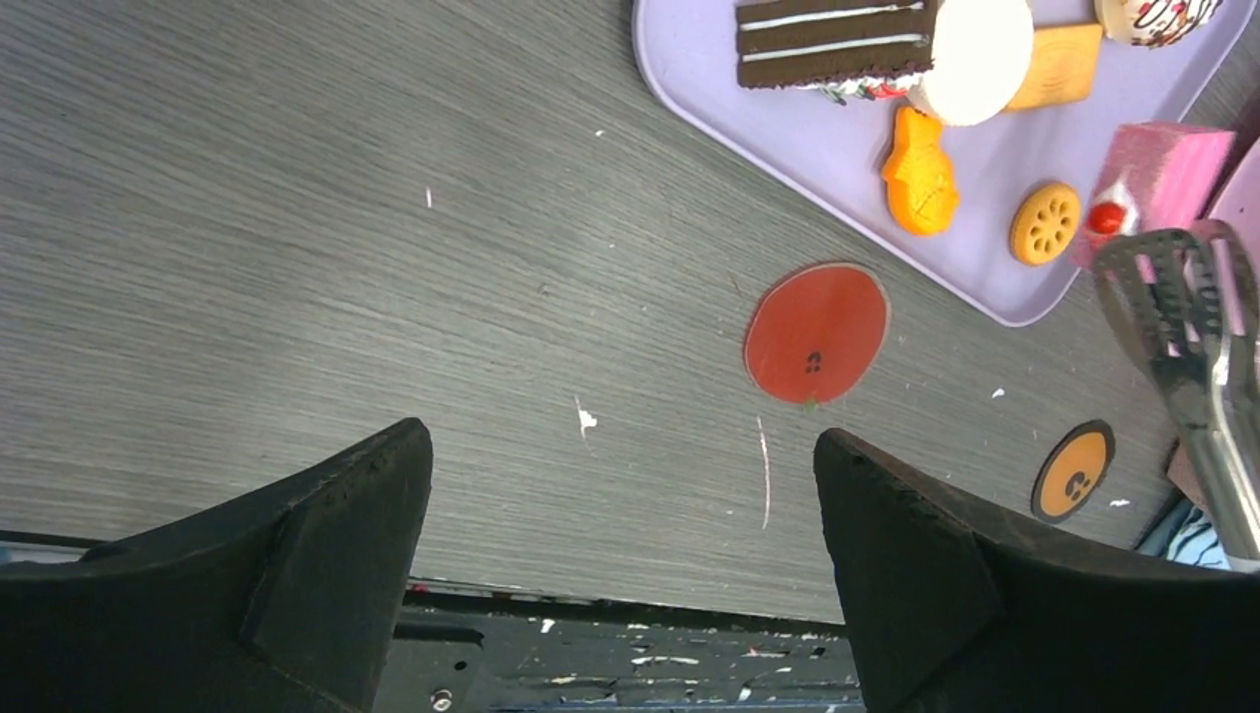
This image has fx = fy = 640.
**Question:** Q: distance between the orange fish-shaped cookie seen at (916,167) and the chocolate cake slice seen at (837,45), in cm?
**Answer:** It comes to 7.9 cm.

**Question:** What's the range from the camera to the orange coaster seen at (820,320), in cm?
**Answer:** Approximately 32.9 cm.

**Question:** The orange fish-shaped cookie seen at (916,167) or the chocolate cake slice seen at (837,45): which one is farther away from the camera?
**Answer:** The orange fish-shaped cookie, by depth.

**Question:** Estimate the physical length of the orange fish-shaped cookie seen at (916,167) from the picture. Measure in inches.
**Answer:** I'd guess 2.4 in.

